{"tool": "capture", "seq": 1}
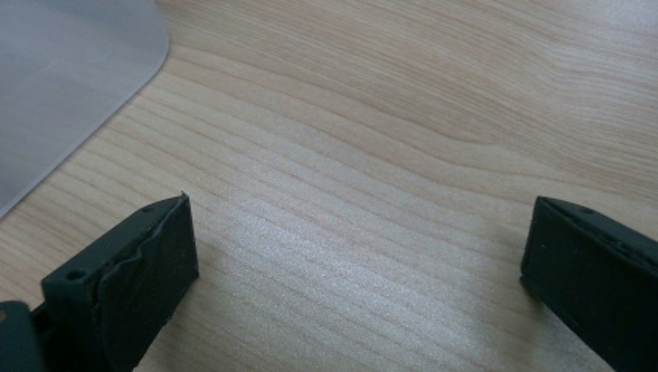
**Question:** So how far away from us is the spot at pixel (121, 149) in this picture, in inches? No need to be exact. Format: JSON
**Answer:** {"value_in": 5}

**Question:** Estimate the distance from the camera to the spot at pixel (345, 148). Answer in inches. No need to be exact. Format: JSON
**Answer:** {"value_in": 5}

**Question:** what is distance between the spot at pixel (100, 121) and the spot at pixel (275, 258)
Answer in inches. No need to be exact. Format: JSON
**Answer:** {"value_in": 3}

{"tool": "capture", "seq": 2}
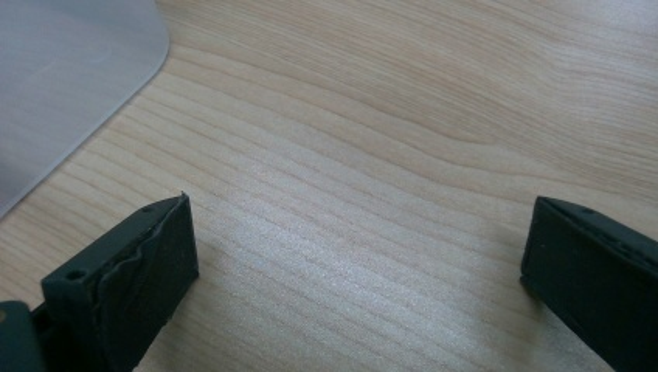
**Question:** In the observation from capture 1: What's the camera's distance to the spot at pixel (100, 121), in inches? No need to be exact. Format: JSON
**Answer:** {"value_in": 5}

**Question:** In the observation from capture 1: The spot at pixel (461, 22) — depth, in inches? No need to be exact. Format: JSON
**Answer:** {"value_in": 6}

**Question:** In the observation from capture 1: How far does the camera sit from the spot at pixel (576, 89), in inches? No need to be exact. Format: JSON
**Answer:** {"value_in": 5}

